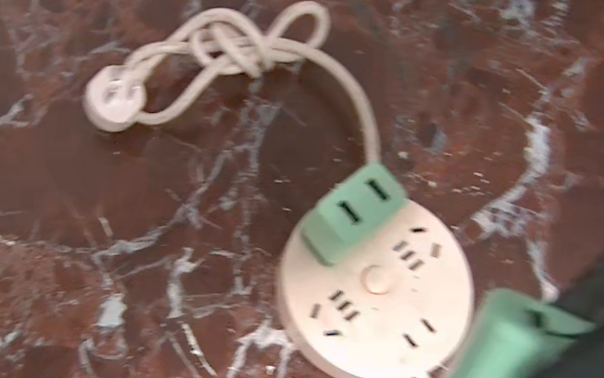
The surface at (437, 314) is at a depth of 30.5 cm.
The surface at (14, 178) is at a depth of 31.6 cm.
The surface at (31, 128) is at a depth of 33.1 cm.
